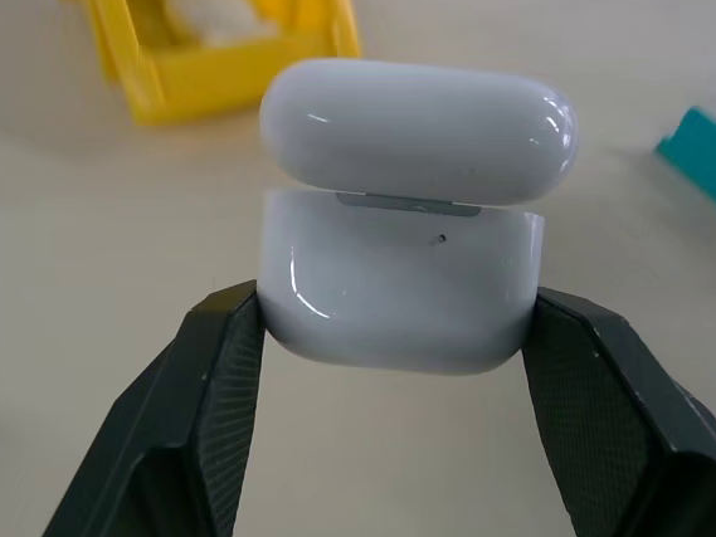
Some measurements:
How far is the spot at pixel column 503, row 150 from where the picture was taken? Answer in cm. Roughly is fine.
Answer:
Approx. 8 centimeters
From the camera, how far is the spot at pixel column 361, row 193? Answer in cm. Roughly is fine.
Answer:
Approx. 9 centimeters
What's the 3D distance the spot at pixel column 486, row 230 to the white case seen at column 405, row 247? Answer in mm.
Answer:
Approx. 14 millimeters
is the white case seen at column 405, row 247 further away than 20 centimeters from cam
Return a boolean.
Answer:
False
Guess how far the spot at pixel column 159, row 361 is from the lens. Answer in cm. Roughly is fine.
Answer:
Approx. 7 centimeters
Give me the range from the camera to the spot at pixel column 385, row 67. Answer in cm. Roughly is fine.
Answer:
Approx. 8 centimeters
